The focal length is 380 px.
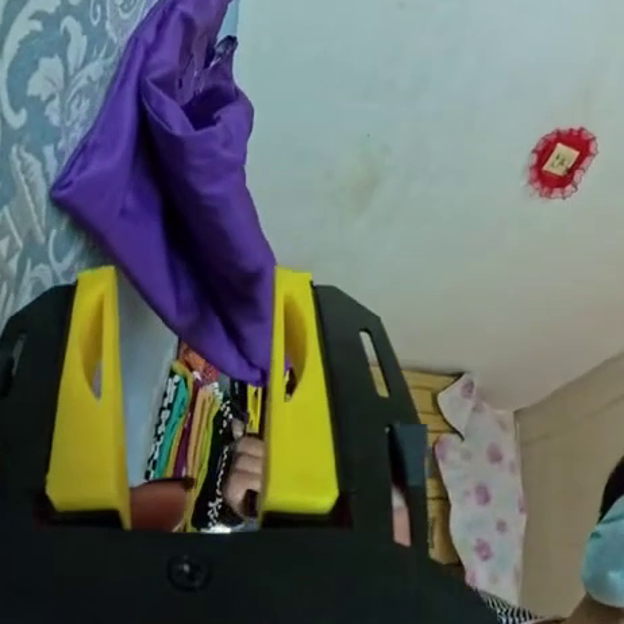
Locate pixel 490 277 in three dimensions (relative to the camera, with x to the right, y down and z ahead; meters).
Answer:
(1.046, -0.178, 2.136)

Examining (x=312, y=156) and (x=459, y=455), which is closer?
(x=312, y=156)

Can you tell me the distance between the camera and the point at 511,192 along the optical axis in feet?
5.297

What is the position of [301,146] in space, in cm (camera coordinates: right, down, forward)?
(-1.4, -62.4, 137.8)

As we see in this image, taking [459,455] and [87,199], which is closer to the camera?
[87,199]

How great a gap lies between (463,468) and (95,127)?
3.150 meters

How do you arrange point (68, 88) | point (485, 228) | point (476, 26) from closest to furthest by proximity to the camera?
point (68, 88), point (476, 26), point (485, 228)

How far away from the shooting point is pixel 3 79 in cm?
9.1

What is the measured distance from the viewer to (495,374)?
3.283 metres

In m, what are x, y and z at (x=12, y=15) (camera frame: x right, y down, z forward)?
(-0.102, -0.113, 0.083)

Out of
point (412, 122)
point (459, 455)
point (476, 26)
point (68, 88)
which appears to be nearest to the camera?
point (68, 88)

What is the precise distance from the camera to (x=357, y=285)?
7.076ft

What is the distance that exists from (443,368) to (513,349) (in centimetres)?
58.6

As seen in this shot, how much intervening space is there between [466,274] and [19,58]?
2.241m

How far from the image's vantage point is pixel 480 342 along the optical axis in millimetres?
2768

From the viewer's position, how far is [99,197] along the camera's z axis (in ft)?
0.610

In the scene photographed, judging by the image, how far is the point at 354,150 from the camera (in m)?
1.410

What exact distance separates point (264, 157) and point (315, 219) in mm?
407

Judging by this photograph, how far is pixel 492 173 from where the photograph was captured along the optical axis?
1.521 metres

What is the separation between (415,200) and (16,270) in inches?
66.31

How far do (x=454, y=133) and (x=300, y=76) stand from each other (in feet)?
2.074

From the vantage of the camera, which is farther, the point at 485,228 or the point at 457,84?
the point at 485,228

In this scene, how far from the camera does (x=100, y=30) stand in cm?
16.5
